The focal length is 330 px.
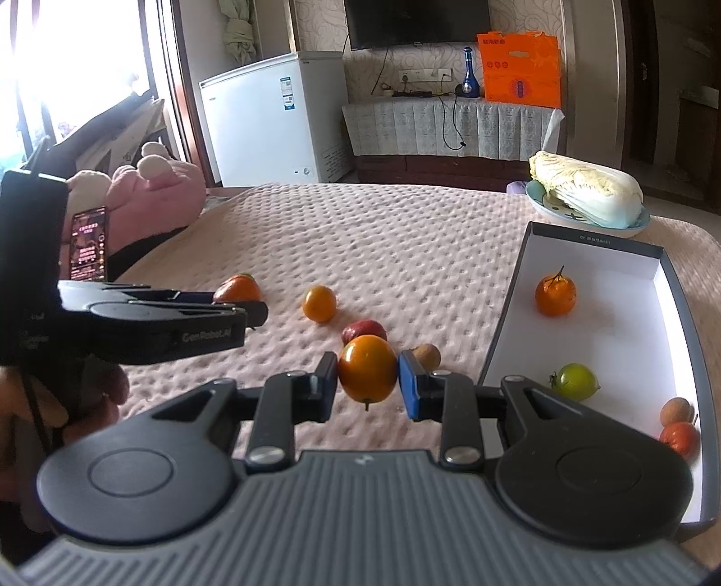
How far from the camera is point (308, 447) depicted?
206 mm

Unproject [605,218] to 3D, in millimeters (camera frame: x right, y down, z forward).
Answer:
(326, -79, 366)

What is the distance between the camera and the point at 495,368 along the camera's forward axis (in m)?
0.239

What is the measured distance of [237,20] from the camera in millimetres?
1870

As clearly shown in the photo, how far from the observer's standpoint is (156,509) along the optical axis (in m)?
0.036

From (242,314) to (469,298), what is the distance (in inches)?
8.75

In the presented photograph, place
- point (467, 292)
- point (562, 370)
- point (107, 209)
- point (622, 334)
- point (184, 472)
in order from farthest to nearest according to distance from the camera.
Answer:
1. point (107, 209)
2. point (467, 292)
3. point (622, 334)
4. point (562, 370)
5. point (184, 472)

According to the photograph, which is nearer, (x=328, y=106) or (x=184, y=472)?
(x=184, y=472)

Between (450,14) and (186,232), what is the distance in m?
1.969

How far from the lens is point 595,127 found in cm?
154.2

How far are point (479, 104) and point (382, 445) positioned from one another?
67.80 inches

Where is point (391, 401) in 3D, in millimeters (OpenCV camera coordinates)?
(19, 91, 232)

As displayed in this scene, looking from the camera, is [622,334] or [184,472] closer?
[184,472]

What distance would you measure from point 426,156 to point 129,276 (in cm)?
169.3

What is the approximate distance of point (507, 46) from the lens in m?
1.233

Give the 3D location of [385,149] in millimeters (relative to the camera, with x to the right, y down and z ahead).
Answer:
(115, -752, 1884)

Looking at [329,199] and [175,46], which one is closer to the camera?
[329,199]

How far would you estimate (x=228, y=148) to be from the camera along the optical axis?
2.007 meters

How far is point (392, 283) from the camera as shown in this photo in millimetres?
355

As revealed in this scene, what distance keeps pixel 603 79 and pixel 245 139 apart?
228.6 cm

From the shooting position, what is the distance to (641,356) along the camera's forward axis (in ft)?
0.692

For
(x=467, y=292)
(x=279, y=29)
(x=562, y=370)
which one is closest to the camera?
(x=562, y=370)

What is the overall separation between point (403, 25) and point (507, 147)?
103.6 centimetres
